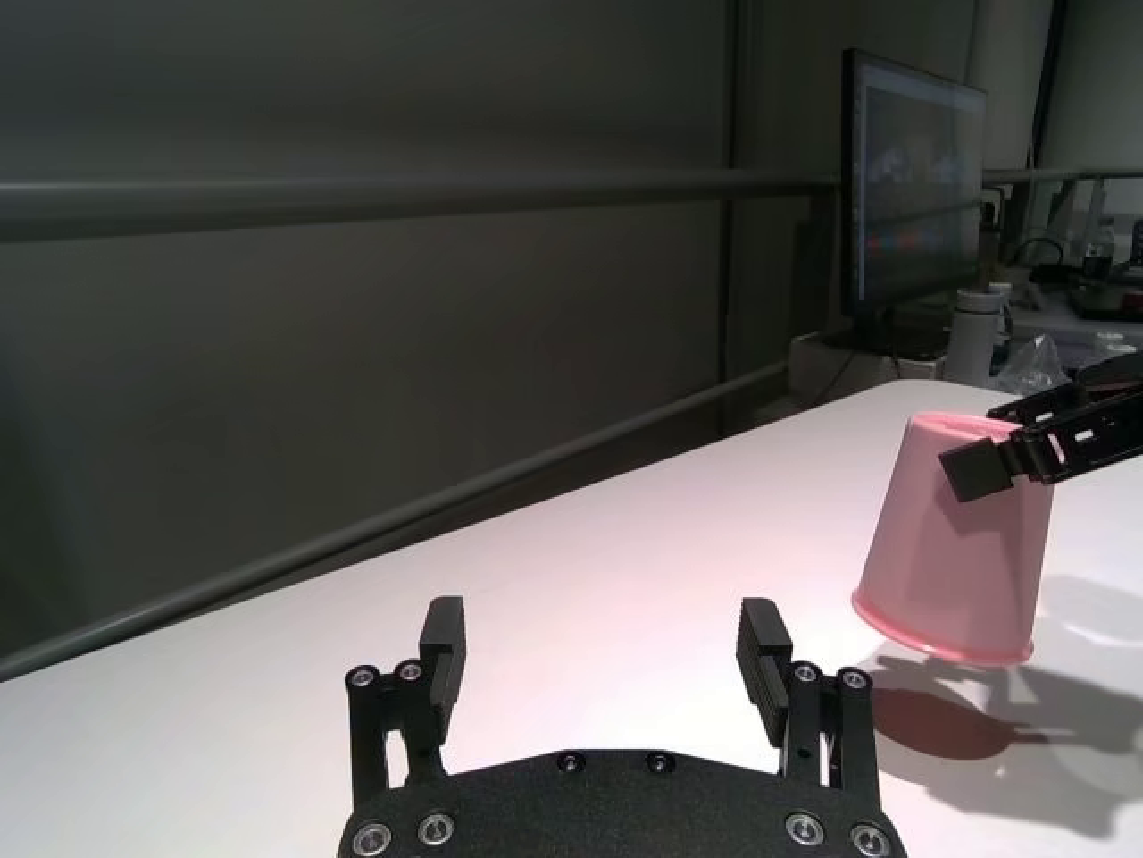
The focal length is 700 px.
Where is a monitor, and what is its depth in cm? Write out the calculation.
Pixel: (911, 124)
Edges: (909, 297), (914, 70)
Size in the image = √((914 − 909)² + (297 − 70)²) = 227 px
Real size ≈ 35.5 cm
Distance from the camera = focal length × real size / size in the image = 700 × 35.5 / 227 = 109.5 cm
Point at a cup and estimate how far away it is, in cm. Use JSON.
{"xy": [951, 580], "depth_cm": 25.4}
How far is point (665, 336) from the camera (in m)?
1.384
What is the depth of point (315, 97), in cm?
81.9
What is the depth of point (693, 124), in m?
1.315
